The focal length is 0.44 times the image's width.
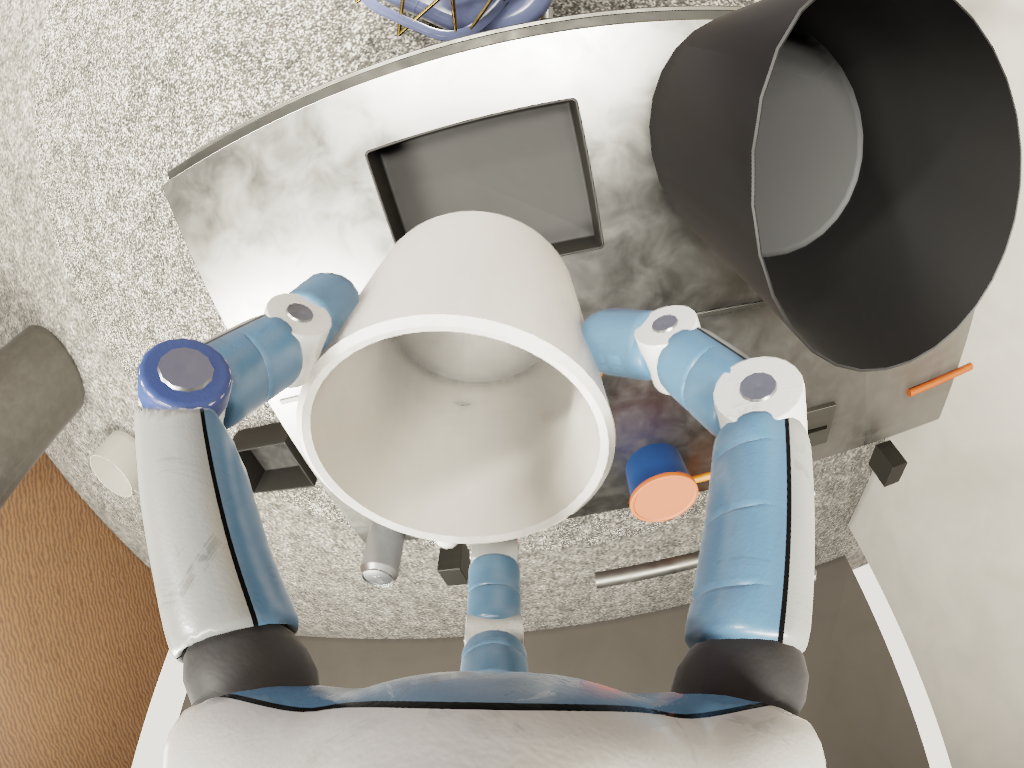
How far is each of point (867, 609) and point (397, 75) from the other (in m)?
3.555

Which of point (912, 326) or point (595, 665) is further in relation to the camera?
point (595, 665)

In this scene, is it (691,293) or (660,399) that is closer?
(691,293)

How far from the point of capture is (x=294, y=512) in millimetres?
2027

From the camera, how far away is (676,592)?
99.26 inches

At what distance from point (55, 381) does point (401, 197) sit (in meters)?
2.201

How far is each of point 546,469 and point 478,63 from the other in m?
0.483

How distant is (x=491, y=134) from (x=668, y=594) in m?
2.813

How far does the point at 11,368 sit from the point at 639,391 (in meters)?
2.494

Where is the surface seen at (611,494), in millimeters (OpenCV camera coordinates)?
(190, 211, 828)

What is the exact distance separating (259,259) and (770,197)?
709 millimetres

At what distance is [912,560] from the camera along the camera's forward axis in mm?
1553

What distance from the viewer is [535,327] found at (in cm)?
9.7

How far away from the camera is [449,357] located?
19.5 centimetres

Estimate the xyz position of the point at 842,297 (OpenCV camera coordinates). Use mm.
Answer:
(395, -103, 431)

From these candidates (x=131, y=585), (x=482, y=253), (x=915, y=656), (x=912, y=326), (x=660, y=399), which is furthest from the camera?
(x=131, y=585)

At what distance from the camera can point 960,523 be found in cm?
120.9

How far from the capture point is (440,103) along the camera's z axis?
450mm

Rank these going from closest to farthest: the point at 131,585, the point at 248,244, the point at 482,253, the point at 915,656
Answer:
1. the point at 482,253
2. the point at 248,244
3. the point at 915,656
4. the point at 131,585

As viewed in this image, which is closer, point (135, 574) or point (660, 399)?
point (660, 399)

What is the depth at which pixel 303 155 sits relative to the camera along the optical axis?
1.560ft

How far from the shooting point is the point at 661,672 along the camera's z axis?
229.6 centimetres

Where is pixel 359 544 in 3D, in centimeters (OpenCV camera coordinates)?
(-79.7, 83.9, 216.4)
